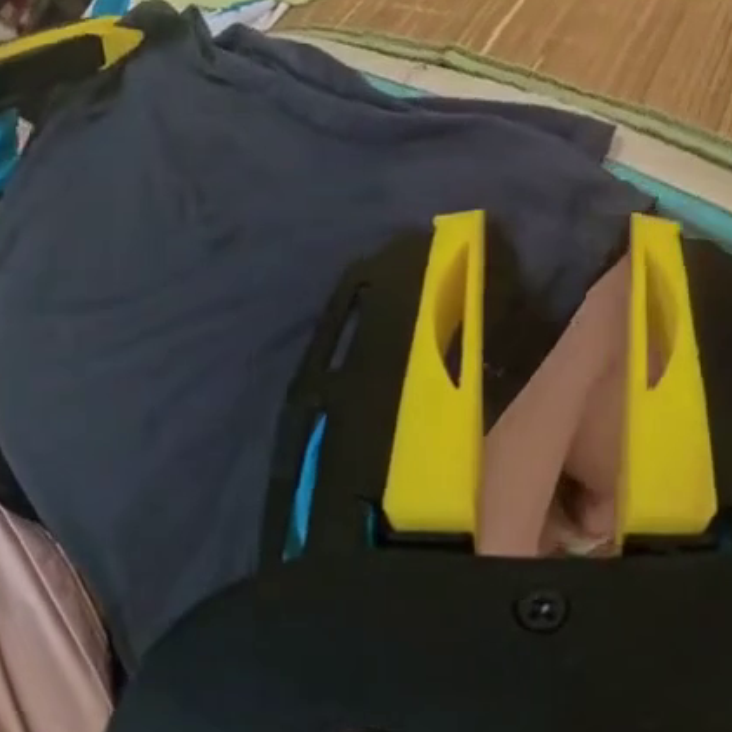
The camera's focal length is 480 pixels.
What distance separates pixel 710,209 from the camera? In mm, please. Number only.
177
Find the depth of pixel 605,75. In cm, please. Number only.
20.2
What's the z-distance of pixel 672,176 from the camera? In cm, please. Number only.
18.4
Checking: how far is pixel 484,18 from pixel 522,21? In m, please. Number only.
0.027
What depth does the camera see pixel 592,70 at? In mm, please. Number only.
206
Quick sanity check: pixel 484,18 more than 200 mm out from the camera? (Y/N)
Y
